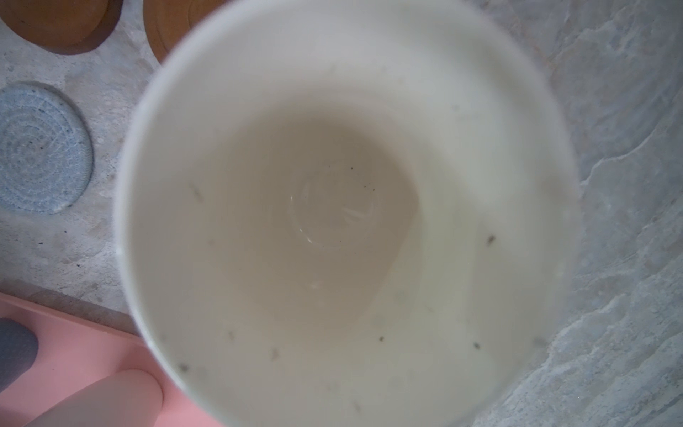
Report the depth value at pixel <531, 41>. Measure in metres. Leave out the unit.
0.195
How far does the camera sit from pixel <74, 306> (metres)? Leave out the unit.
0.239
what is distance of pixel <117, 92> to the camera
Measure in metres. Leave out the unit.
0.213
